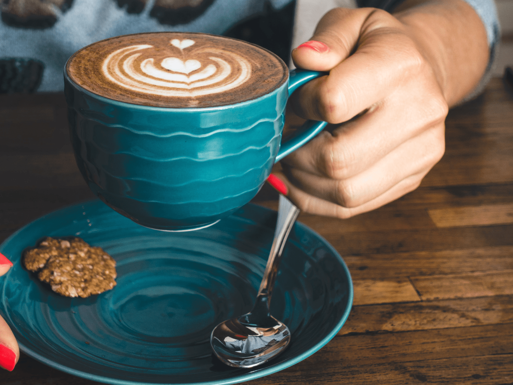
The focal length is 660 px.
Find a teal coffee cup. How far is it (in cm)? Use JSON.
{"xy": [178, 139], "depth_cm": 26.2}
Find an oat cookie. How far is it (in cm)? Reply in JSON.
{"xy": [72, 266], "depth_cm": 32.7}
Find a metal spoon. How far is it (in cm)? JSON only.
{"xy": [258, 322], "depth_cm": 30.1}
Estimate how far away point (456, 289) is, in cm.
34.3
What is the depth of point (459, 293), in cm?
34.0
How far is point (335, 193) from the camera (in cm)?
37.2
